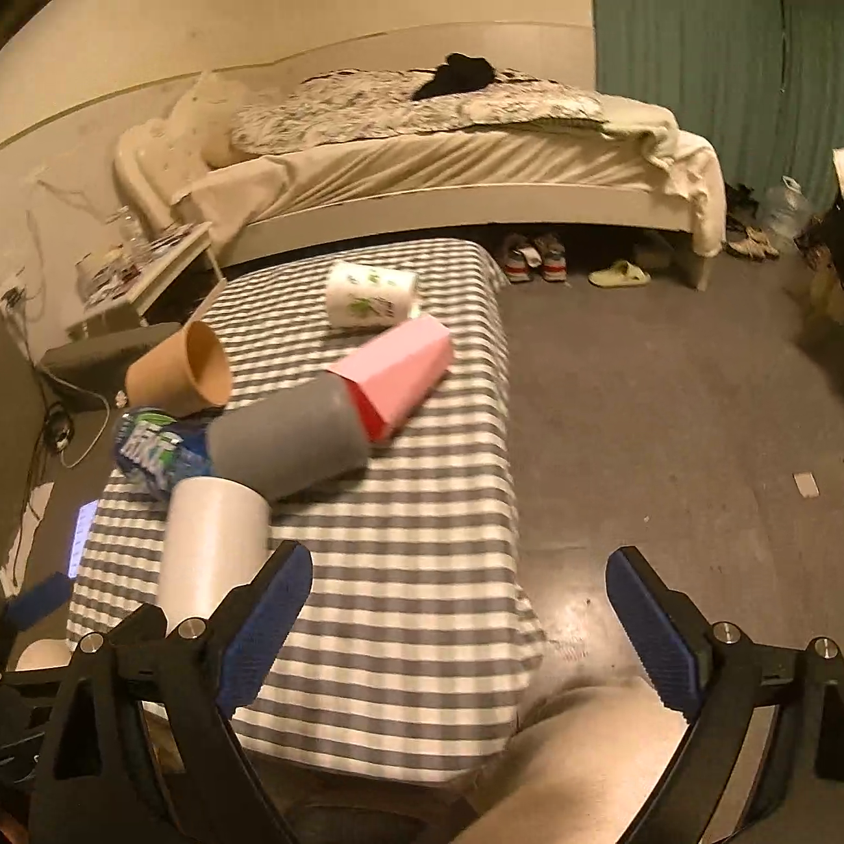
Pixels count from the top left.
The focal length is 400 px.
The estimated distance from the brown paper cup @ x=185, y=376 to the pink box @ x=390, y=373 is 18.8 centimeters.
